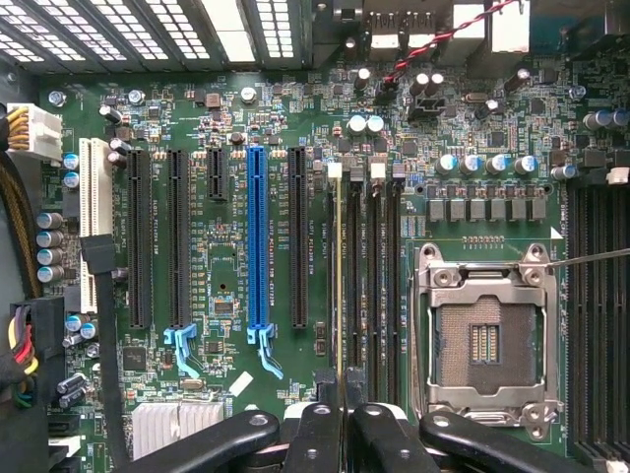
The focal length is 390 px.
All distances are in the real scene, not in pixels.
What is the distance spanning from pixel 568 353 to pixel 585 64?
0.496ft

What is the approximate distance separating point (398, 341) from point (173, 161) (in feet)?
0.48

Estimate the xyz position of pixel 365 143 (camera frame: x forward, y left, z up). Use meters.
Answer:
(0.201, -0.027, 0.051)

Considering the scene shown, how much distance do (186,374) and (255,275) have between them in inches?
2.59

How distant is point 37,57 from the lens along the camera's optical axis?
18.4 centimetres

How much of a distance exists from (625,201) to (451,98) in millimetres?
105

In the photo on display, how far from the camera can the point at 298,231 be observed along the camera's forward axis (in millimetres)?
196

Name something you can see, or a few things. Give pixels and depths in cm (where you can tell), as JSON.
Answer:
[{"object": "ram", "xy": [340, 286]}, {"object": "empty processor socket", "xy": [488, 339], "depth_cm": 19.8}]

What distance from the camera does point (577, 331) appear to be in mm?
200

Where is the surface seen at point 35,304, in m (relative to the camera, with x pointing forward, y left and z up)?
(0.183, 0.132, -0.030)

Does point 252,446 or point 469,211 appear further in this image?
point 469,211

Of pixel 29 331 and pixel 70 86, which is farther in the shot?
pixel 70 86

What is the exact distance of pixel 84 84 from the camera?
20.1cm

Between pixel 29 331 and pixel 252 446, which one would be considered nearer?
pixel 252 446

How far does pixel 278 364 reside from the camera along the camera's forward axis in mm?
201

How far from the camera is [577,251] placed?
199 mm

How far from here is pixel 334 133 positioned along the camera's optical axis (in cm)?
20.1

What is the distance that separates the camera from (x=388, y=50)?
18.8 cm
